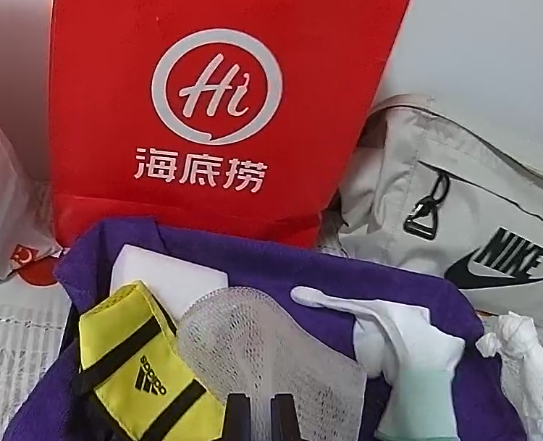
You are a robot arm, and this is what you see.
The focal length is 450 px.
The white sponge block at [167, 273] is at a depth of twenty-nine centimetres.
The depth at the knotted white cloth at [537, 375] is twenty-two centimetres.
The 3D distance between the white-and-mint sock at [413, 371] and the grey Nike bag at [482, 219] comes to seventeen centimetres.
The red Haidilao paper bag at [221, 81] appears at a camera distance of twenty-eight centimetres.
Going straight from the knotted white cloth at [537, 375] to the red Haidilao paper bag at [221, 81] covers twenty-seven centimetres.
The depth gap between the white-and-mint sock at [413, 371] and the farther grey Nike bag at [482, 219] is nine centimetres.
